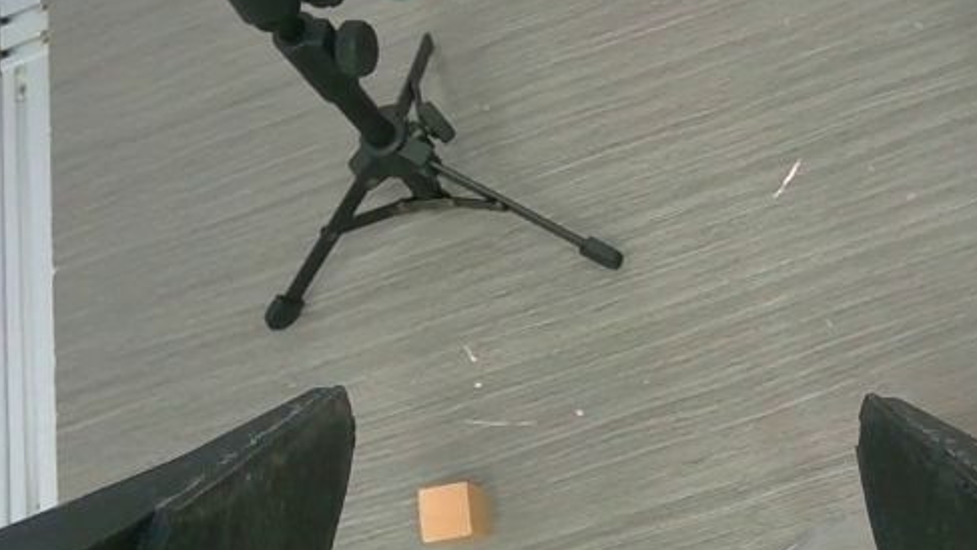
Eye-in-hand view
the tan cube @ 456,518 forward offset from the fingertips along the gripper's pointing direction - 10 centimeters
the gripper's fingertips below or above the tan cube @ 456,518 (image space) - above
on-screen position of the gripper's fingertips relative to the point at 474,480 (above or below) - above
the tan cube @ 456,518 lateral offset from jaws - left: 7 centimeters
